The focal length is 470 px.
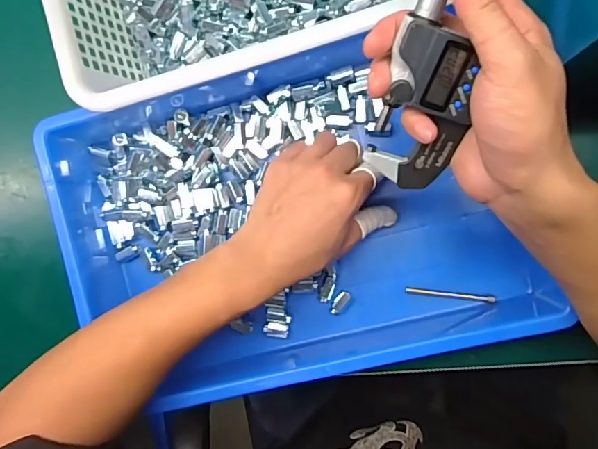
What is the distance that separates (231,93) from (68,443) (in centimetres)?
28.1

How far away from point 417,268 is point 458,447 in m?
0.158

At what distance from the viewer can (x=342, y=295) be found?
0.390 meters

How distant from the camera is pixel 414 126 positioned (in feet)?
0.854

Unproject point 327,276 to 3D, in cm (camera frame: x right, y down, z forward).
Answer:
(2.4, 4.4, 39.3)

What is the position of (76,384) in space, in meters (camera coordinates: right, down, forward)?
(-0.142, 0.102, 0.301)

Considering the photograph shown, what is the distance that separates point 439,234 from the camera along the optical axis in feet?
1.269

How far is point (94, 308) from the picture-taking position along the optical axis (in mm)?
379

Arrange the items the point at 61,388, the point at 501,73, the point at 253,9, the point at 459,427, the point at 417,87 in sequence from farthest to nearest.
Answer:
the point at 459,427, the point at 253,9, the point at 61,388, the point at 417,87, the point at 501,73

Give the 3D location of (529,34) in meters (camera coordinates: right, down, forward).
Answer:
(0.114, -0.094, 0.229)

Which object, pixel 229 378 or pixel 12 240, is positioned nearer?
pixel 229 378

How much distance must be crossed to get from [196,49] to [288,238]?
18.7 centimetres

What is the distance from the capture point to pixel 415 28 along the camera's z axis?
230 mm

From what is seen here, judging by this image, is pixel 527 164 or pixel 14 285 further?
pixel 14 285

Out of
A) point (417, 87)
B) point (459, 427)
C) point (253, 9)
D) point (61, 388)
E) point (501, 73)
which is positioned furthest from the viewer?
point (459, 427)

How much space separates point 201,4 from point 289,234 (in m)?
0.205

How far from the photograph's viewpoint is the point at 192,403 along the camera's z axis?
371mm

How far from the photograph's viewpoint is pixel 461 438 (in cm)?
41.7

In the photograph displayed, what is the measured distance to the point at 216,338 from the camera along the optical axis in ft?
1.284

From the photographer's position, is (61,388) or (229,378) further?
(229,378)

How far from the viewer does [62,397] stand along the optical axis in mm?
298

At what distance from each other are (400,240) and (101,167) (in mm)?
275

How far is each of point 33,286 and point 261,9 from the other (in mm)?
336
